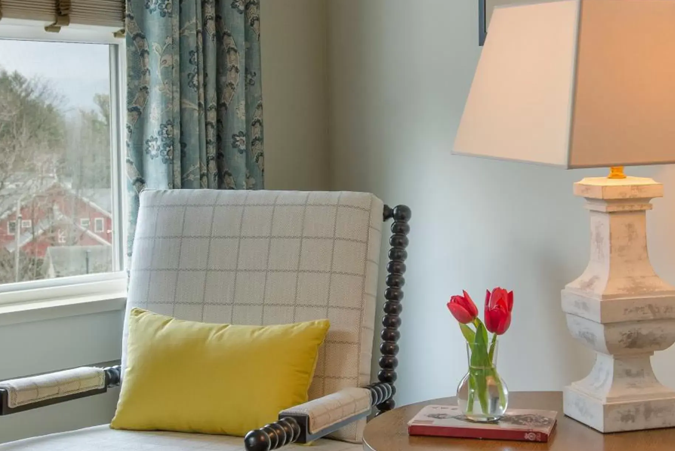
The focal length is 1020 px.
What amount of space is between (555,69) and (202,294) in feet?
4.17

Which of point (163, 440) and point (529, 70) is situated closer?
point (529, 70)

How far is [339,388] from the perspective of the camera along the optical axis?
2.40 m

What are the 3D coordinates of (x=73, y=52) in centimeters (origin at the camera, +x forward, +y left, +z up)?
(306, 79, 52)

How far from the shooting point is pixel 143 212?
9.07ft

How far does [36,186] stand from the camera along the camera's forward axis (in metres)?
3.00

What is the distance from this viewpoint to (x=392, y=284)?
2.53 meters

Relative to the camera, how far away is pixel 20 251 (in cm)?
298

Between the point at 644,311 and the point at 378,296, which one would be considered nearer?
the point at 644,311

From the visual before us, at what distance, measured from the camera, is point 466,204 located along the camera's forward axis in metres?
2.73

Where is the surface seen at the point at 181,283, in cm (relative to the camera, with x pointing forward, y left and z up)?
(263, 40, -15)

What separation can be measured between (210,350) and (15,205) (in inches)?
38.2

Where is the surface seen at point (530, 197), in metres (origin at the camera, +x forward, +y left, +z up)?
(2.47, -0.46, 0.07)

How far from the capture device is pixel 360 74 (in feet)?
10.6

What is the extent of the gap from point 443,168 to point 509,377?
0.60 metres

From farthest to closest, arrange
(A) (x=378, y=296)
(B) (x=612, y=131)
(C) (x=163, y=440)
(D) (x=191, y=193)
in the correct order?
1. (A) (x=378, y=296)
2. (D) (x=191, y=193)
3. (C) (x=163, y=440)
4. (B) (x=612, y=131)

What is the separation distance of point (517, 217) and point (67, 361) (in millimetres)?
1368

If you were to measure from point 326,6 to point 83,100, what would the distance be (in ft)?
2.88

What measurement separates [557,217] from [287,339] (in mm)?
683

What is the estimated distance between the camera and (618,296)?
1716 millimetres

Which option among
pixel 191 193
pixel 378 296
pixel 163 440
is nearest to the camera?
pixel 163 440

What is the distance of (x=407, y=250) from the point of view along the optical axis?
9.96ft
